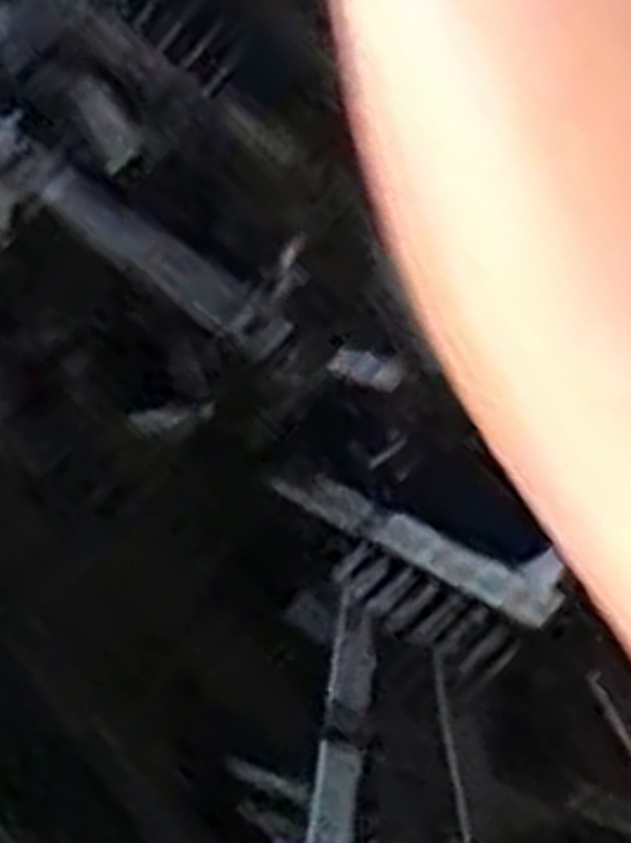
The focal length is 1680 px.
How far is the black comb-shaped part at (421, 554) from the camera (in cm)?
50.4
